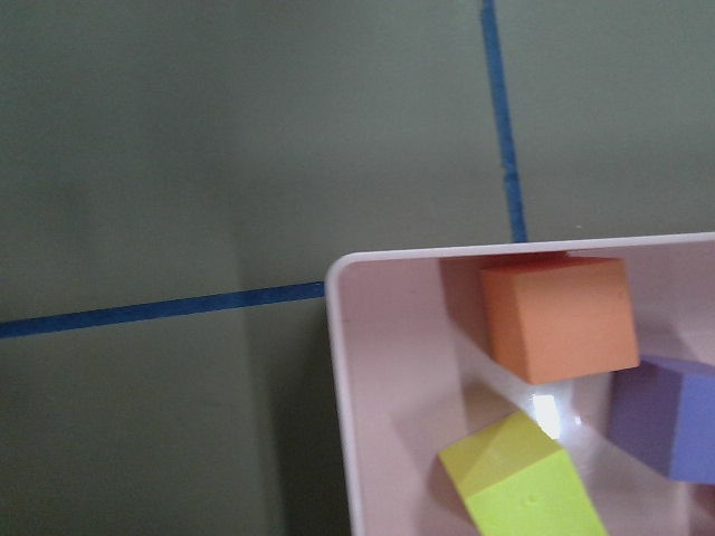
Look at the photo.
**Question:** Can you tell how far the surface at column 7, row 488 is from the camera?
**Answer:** 32.5 centimeters.

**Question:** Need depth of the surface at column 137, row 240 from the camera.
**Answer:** 32.1 centimeters.

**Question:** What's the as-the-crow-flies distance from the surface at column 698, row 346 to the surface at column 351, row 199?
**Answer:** 25.4 centimeters.

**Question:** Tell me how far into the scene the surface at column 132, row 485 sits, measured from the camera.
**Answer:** 33.0 centimeters.

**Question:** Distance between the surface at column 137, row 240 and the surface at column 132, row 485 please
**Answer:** 15.6 centimeters.

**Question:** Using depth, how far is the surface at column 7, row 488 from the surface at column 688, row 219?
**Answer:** 47.5 centimeters.

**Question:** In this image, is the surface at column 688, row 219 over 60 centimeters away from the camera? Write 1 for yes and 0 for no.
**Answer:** 0

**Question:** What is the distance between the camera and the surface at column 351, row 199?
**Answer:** 32.9 centimeters.

